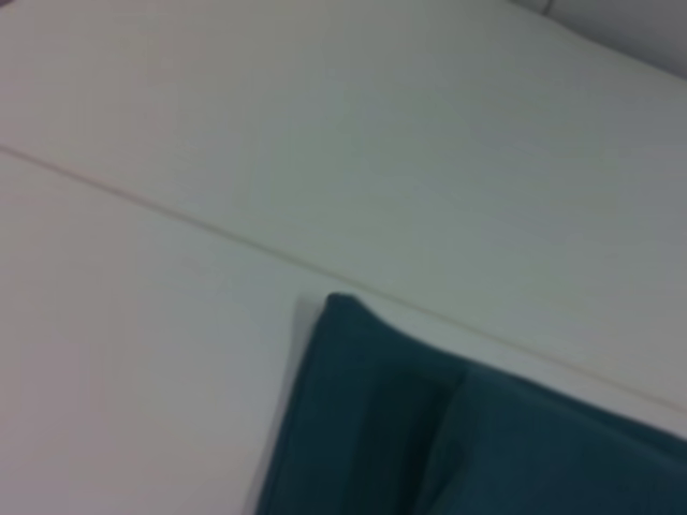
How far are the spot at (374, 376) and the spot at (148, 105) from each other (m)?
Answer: 0.207
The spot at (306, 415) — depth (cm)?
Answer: 24.0
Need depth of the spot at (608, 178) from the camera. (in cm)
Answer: 49.4
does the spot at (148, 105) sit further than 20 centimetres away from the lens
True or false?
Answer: True.
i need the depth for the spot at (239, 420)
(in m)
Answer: 0.234
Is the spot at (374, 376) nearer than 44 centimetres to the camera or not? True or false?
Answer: True.
